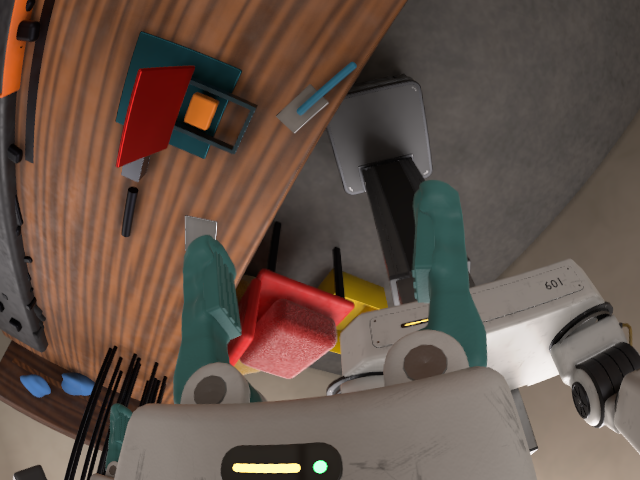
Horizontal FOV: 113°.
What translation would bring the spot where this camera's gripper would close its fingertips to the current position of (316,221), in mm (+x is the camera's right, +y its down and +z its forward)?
(-18, -99, 1671)

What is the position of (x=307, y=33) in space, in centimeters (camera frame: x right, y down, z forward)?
(-2.2, -35.5, 48.0)

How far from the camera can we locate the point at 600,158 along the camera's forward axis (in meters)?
1.498

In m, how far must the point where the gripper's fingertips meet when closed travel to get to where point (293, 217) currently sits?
1.663

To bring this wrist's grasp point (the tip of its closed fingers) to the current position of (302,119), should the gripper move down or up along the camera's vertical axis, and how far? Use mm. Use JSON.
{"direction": "up", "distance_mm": 221}

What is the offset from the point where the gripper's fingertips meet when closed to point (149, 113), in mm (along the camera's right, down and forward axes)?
(-267, -195, 311)

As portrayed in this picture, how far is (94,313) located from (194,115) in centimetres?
86.4

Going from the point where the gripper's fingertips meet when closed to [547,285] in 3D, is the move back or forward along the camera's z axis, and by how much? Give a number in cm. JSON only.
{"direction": "forward", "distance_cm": 24.7}

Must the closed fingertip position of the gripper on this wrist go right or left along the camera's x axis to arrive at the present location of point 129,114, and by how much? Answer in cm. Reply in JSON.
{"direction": "left", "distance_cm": 27.7}

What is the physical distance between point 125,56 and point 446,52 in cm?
130.4

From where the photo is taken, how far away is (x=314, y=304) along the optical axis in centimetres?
151.6

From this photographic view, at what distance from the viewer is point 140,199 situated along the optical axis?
2.217 ft

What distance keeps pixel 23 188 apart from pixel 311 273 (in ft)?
5.402

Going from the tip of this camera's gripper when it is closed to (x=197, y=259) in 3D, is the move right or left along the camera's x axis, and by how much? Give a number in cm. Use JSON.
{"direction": "left", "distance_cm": 4.4}

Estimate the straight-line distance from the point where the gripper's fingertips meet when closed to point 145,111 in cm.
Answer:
44.5

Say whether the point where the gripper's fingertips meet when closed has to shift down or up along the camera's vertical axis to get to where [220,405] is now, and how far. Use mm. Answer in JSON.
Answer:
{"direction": "down", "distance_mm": 34}

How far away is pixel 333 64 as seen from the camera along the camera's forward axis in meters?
0.516

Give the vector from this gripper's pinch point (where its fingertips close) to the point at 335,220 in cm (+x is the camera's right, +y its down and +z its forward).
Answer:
(8.7, -10.4, 166.9)

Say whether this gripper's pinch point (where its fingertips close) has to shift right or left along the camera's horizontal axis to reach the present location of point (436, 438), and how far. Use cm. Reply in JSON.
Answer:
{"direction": "right", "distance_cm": 1.7}

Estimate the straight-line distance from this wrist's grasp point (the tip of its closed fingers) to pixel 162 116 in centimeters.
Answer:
48.1
